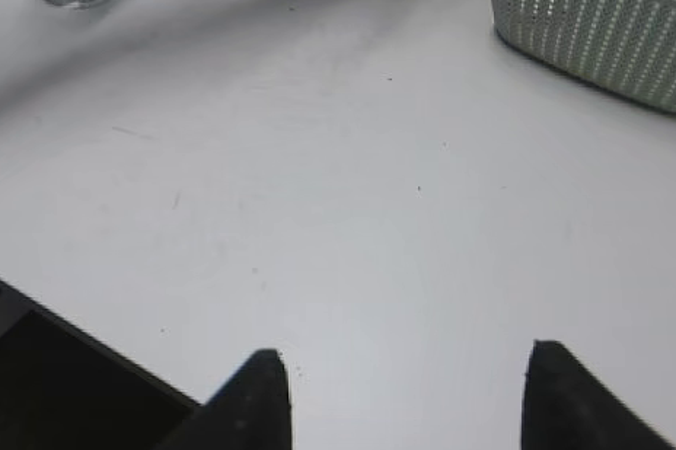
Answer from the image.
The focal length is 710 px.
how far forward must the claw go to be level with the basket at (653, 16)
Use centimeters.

36.2 centimeters

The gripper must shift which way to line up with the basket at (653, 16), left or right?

right

